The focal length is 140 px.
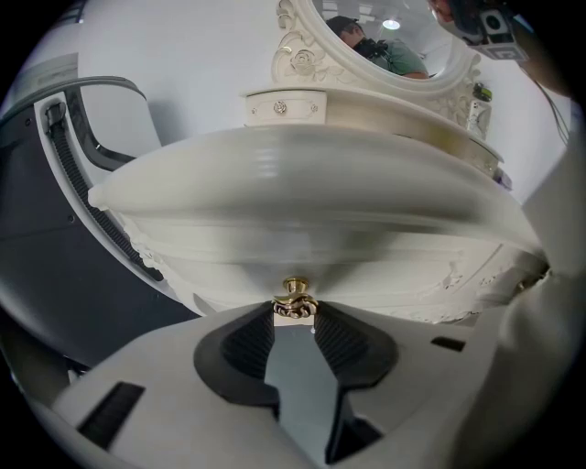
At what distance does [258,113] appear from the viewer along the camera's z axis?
0.794 ft

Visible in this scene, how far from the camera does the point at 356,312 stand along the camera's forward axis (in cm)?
6.9

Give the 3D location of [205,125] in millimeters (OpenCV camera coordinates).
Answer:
(-308, -394, 365)

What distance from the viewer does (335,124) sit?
28.4cm

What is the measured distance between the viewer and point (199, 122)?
358 millimetres

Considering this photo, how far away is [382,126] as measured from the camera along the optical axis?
0.27 metres

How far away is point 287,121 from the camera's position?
0.24 m

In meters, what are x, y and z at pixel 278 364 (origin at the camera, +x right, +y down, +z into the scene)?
(-0.092, 0.874, 0.737)

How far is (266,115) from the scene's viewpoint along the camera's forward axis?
9.55 inches

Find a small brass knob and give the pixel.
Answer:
(295, 292)

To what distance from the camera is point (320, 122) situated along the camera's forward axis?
241 mm

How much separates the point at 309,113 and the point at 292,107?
38mm
